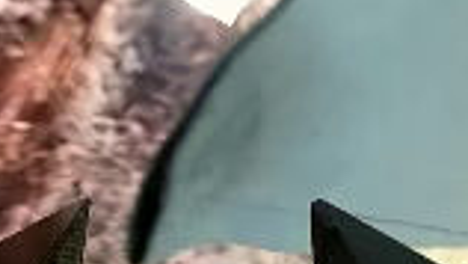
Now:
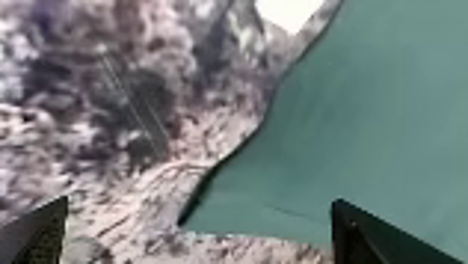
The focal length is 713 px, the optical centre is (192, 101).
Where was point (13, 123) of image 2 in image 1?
[107, 135]
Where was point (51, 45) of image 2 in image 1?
[157, 57]
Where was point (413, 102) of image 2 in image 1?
[440, 98]
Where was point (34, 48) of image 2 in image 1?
[141, 60]
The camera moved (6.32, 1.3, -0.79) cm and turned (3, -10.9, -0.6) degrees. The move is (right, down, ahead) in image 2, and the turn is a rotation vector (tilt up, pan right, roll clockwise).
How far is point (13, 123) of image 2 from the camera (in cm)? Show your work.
In image 1: (107, 135)
Lens distortion: small
Corrected for the turn = (107, 135) rotated by (-3, 10.9, 0.6) degrees = (243, 172)
Parallax in x = 243 - 13 = 230 px
Pixels from centre = 243 - 192 = 51 px
Depth = (focal length · move right - pixels from centre · move ahead) / parallax = (713 · 6.32 - 51 · (-0.79)) / 230 = (4506.16 - (-40.29)) / 230 = 4546.45 / 230 = 19.8 cm
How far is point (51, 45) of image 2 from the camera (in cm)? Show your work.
In image 1: (157, 57)
Lens distortion: small
Corrected for the turn = (157, 57) rotated by (-3, 10.9, 0.6) degrees = (294, 95)
Parallax in x = 294 - 51 = 243 px
Pixels from centre = 294 - 192 = 102 px
Depth = (focal length · move right - pixels from centre · move ahead) / parallax = (713 · 6.32 - 102 · (-0.79)) / 243 = (4506.16 - (-80.58)) / 243 = 4586.74 / 243 = 18.9 cm
